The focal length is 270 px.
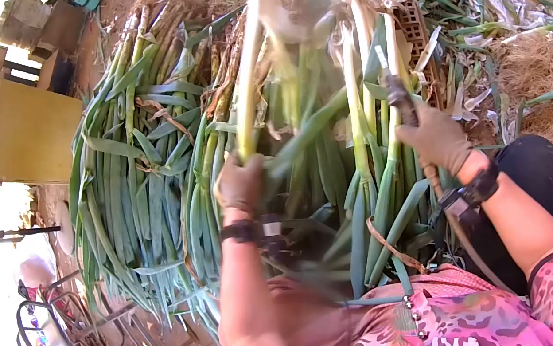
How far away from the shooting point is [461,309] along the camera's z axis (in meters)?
0.218

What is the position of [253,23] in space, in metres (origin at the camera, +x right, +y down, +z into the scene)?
(-0.057, -0.296, 0.487)

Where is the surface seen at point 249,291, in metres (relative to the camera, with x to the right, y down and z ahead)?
(-0.045, 0.172, 0.375)

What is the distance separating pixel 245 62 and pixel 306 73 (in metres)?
0.192

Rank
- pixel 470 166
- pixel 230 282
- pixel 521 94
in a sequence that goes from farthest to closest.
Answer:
pixel 521 94 → pixel 230 282 → pixel 470 166

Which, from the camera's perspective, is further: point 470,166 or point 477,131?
point 477,131

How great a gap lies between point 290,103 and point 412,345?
0.520 m

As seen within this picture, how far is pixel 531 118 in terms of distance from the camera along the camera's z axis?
58.5cm

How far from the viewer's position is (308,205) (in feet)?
2.098

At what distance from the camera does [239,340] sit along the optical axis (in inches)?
12.91

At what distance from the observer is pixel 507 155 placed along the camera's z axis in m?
0.352

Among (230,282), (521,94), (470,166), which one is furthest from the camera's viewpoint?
(521,94)

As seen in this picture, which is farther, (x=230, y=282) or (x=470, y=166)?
(x=230, y=282)

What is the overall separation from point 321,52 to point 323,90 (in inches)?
3.93

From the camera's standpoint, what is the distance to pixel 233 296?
0.371 meters

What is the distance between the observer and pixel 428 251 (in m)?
0.576

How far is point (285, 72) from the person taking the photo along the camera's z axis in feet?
1.927

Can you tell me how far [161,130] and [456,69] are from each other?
3.026 ft

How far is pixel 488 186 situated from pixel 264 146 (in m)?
0.510

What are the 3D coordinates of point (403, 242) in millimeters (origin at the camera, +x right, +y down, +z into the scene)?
(289, 162, 568)

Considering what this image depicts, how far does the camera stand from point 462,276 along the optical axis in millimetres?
367

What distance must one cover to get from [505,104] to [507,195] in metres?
0.680

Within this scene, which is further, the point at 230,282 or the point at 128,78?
the point at 128,78
